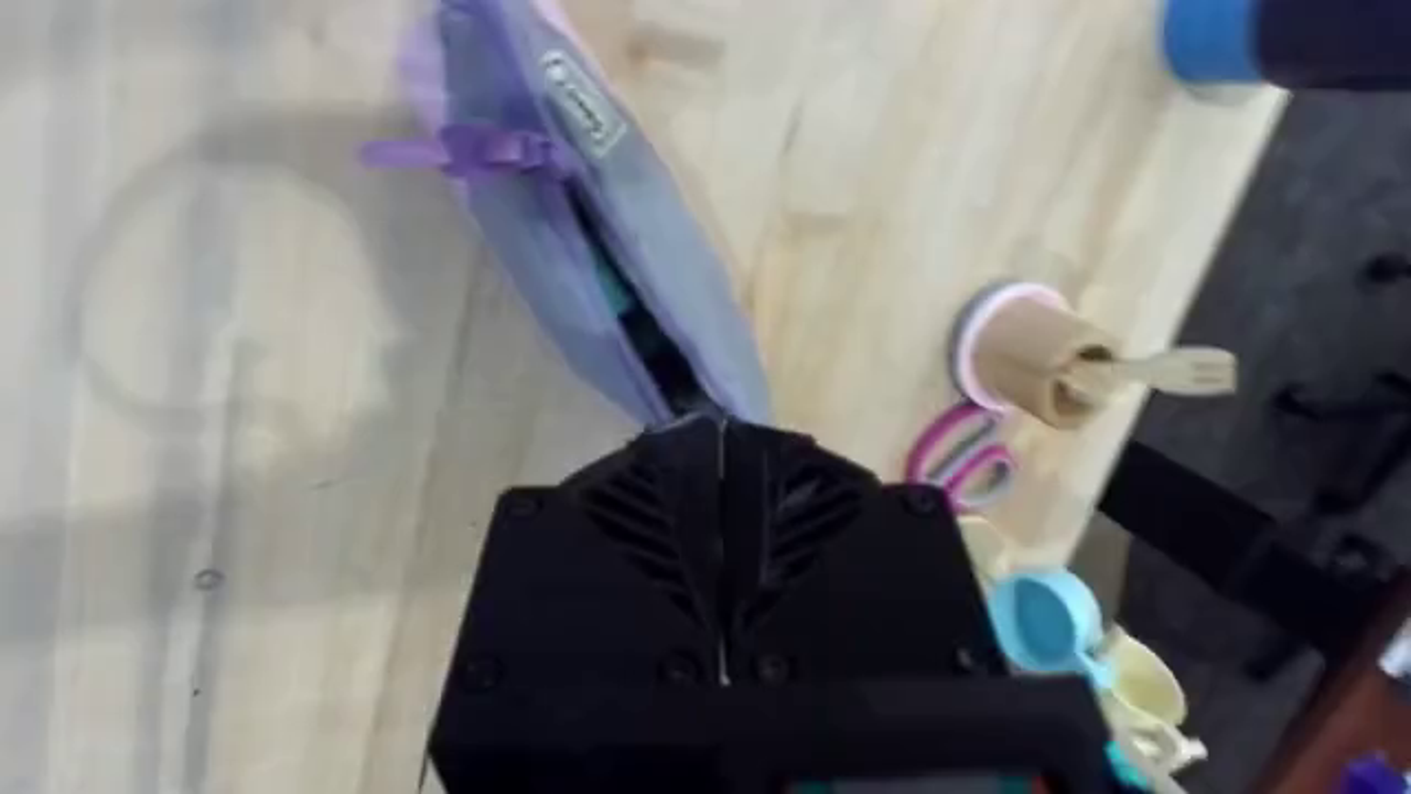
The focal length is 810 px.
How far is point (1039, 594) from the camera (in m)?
0.46
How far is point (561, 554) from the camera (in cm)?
13.5
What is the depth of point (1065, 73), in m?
0.44
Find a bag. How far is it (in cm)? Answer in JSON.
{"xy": [578, 232], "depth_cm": 28.9}
